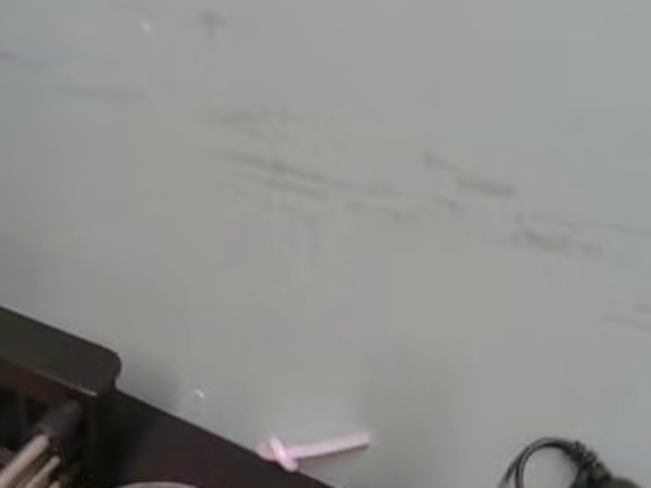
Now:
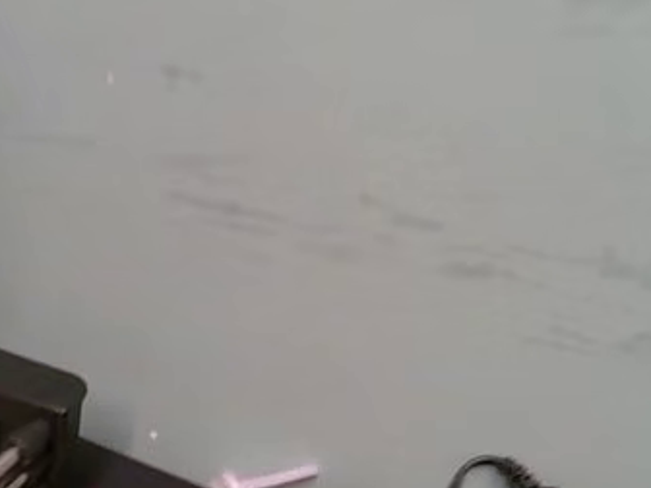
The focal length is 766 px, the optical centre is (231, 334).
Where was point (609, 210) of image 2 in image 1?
out of view
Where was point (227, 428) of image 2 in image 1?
[274, 394]
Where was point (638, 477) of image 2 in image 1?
out of view
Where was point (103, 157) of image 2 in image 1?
[138, 107]
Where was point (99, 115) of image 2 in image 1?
[133, 60]
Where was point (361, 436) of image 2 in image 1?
[415, 410]
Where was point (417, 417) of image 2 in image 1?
[477, 394]
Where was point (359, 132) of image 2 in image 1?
[420, 83]
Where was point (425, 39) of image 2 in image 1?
out of view
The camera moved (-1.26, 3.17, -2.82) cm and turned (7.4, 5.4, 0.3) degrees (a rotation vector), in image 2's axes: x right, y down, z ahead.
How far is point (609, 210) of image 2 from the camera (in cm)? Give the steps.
Same point in image 1: out of view, so can't triangulate
Estimated depth: about 31.5 cm
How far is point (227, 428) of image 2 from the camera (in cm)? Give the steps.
Same point in image 1: (274, 394)
Lens distortion: small
With the camera's turn undone = (274, 394) rotated by (-7.4, -5.4, -0.3) degrees = (202, 495)
Parallax in y = 495 - 428 = 67 px
Pixels from centre = 495 - 334 = 161 px
Depth = (focal length * move down - pixels from centre * move ahead) / parallax = (766 * 3.17 - 161 * (-2.82)) / 67 = (2428.22 - (-454.02)) / 67 = 2882.24 / 67 = 43.0 cm
